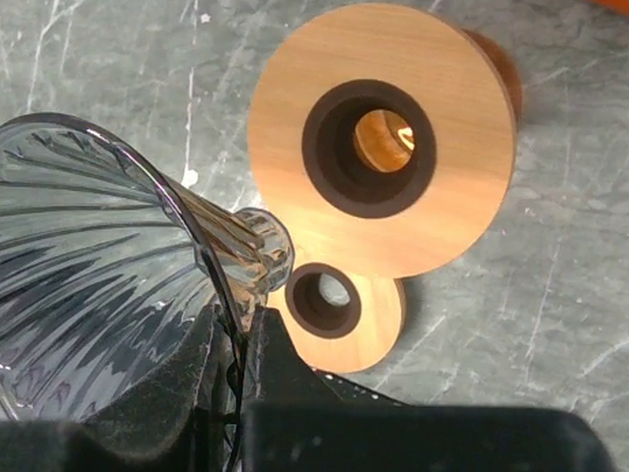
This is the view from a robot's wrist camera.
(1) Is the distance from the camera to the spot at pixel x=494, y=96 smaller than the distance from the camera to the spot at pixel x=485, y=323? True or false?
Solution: true
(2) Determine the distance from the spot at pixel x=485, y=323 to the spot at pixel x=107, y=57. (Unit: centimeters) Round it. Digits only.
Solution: 36
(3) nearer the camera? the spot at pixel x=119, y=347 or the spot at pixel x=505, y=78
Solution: spot at pixel x=119, y=347
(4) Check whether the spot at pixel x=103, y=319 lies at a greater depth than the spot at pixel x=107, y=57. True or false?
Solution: false
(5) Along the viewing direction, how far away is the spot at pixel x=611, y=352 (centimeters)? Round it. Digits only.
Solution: 39
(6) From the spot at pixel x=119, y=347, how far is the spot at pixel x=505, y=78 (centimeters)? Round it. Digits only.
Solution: 28
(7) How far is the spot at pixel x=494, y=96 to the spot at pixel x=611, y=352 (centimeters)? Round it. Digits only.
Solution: 24
